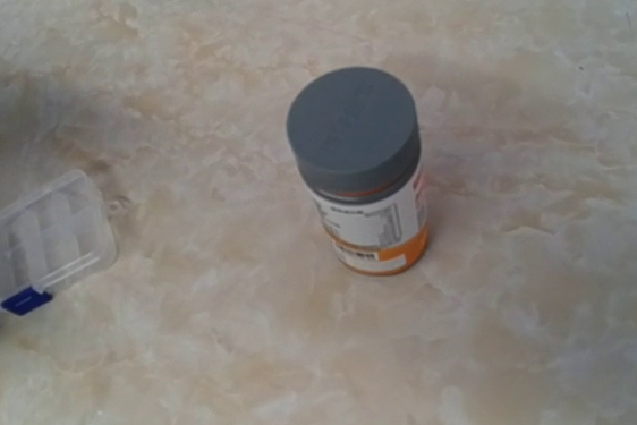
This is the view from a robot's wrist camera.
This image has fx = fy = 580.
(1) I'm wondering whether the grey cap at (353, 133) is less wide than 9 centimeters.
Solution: yes
